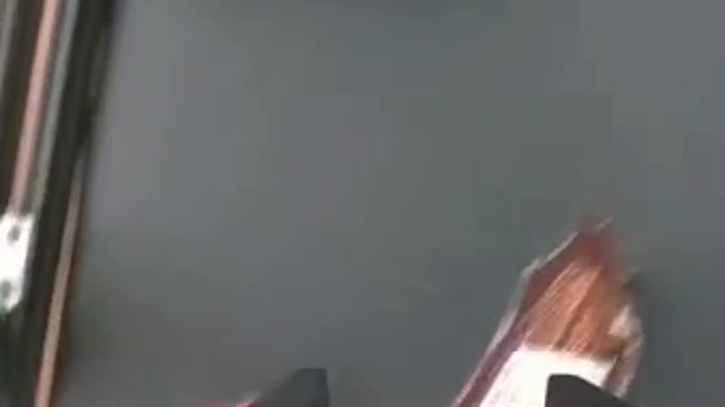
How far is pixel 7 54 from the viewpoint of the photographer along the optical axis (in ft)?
1.355

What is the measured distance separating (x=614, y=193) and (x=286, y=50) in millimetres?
167

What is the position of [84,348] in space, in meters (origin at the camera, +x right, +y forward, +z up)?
(-0.152, 0.377, -0.080)

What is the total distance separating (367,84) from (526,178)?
0.085m

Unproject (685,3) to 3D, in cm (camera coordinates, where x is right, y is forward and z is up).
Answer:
(11.5, 25.1, 7.1)

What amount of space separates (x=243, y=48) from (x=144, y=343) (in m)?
0.158

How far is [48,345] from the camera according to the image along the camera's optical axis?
0.387 meters

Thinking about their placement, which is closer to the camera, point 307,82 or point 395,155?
point 395,155

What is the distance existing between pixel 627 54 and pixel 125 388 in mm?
287

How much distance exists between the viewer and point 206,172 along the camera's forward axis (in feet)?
1.151

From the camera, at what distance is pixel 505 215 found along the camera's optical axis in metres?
0.272

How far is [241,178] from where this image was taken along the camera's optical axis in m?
0.340

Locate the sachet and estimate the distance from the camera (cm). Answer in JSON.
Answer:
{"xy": [533, 352], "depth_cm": 15.1}

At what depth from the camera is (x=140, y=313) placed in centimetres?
36.1

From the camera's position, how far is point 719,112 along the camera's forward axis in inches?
9.46

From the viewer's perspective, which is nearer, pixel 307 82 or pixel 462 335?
pixel 462 335

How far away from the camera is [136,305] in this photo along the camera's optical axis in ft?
1.189
